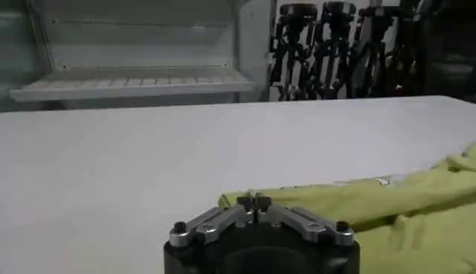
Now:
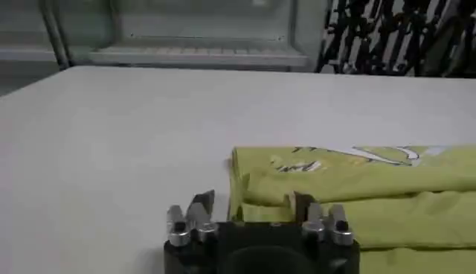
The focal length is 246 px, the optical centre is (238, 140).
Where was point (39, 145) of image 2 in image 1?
out of view
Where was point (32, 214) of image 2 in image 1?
out of view
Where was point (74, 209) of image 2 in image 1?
out of view
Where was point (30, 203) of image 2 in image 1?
out of view
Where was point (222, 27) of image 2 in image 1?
[165, 55]
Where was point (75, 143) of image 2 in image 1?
[16, 227]
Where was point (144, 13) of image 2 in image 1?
[78, 43]
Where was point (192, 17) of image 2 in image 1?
[133, 46]
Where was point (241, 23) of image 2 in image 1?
[185, 51]
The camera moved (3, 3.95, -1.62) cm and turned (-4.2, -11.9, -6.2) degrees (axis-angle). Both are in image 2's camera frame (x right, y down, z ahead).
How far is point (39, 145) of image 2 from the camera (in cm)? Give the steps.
Match in image 1: out of view, so can't triangulate
Estimated depth ~ 28.2 cm
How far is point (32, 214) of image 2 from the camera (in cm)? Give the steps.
Match in image 1: out of view, so can't triangulate
Estimated depth ~ 20.2 cm
